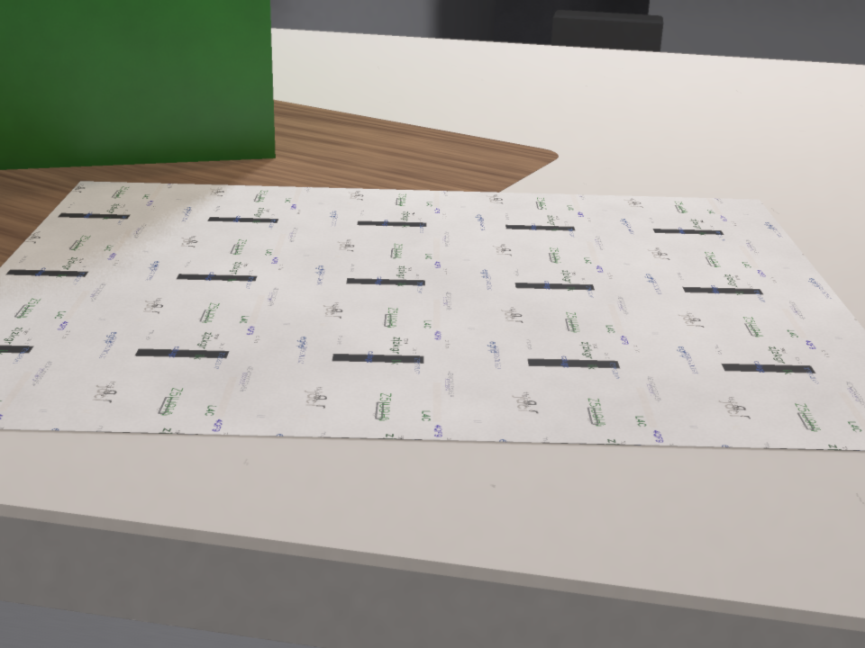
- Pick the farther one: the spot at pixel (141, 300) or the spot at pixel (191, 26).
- the spot at pixel (191, 26)
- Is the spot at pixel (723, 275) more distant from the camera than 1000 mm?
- nope
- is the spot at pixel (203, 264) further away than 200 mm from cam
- yep
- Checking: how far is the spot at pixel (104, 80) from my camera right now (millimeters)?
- 493 mm
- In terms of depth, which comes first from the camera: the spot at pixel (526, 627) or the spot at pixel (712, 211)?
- the spot at pixel (526, 627)
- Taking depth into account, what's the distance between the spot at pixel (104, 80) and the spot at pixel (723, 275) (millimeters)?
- 280 mm
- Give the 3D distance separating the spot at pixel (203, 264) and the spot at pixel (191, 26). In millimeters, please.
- 142 mm
